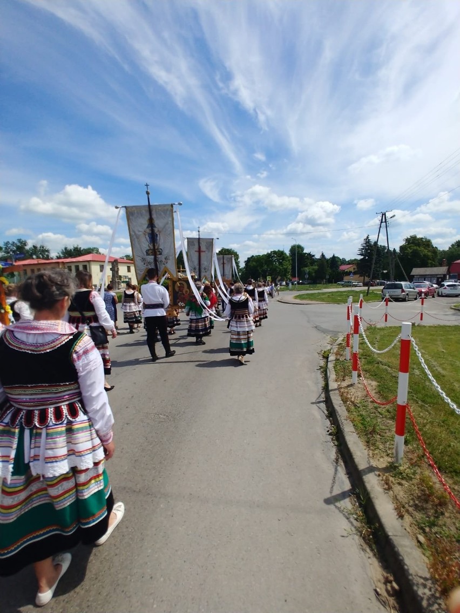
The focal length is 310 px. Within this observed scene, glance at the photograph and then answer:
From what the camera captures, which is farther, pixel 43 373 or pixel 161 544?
pixel 161 544

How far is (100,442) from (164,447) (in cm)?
174

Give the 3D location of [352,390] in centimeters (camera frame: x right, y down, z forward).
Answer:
(193, 133, 495)

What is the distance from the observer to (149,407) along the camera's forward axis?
15.5ft

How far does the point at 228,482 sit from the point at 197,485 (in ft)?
0.96

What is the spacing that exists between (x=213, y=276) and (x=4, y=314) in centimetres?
1129

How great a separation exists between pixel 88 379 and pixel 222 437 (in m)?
2.34

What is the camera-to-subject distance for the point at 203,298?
986 cm

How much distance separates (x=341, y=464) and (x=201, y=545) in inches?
67.2

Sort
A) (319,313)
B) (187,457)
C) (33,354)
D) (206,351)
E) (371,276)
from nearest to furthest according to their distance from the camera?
(33,354), (187,457), (206,351), (319,313), (371,276)

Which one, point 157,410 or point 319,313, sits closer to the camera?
point 157,410

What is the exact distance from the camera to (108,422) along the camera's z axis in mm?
2000

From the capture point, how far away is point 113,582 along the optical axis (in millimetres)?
2012

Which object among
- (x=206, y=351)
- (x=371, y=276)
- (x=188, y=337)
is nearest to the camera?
(x=206, y=351)

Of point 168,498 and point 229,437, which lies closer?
point 168,498

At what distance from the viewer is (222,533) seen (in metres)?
2.37

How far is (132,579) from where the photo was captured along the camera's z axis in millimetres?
2035

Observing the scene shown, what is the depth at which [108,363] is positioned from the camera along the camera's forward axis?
598cm

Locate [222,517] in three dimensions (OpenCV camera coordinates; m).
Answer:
(-0.06, 1.70, 2.53)

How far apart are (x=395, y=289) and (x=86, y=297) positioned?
85.4 feet

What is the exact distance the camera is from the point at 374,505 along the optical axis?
2.48m

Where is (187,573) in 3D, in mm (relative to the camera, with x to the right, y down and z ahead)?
(-280, 1744, 2057)

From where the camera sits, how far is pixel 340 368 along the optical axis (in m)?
6.19
